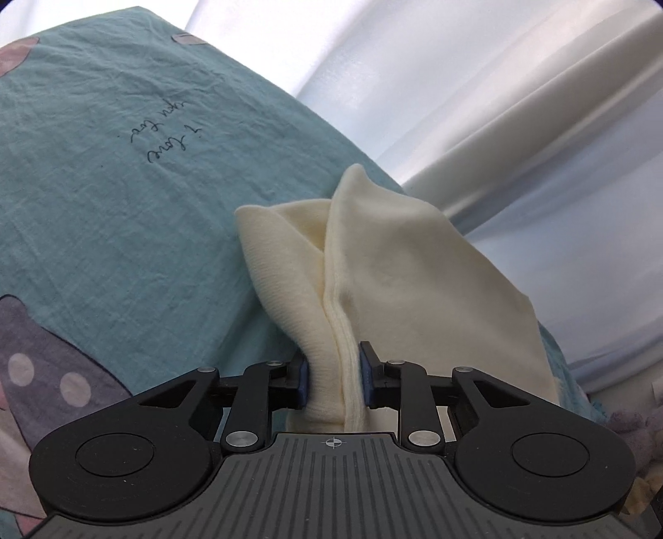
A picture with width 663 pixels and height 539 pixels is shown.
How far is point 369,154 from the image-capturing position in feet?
1.29

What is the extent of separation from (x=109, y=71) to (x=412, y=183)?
39.3 cm

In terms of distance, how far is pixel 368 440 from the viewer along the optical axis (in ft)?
0.20

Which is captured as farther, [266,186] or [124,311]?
[266,186]

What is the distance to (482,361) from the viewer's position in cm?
24.5

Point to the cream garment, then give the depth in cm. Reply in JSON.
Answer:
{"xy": [385, 285], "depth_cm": 21.2}

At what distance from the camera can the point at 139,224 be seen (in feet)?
0.49

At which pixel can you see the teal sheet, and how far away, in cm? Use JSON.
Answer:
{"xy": [124, 216], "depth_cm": 14.6}

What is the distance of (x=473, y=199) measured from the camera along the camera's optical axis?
0.42m

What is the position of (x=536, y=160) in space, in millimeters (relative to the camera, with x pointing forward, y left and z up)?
(337, -280, 157)

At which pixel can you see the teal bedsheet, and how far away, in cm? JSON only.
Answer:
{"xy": [103, 199], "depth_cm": 14.2}

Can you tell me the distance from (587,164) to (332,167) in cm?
38.0

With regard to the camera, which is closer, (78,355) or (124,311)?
(78,355)

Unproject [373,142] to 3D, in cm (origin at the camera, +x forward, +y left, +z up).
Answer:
(38.2, -5.5, 17.4)

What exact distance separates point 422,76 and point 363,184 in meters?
0.18

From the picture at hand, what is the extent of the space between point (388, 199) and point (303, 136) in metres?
0.11

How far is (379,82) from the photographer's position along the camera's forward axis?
1.050 ft

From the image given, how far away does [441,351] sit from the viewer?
217mm

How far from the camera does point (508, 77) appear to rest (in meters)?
0.27

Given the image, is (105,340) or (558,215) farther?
(558,215)
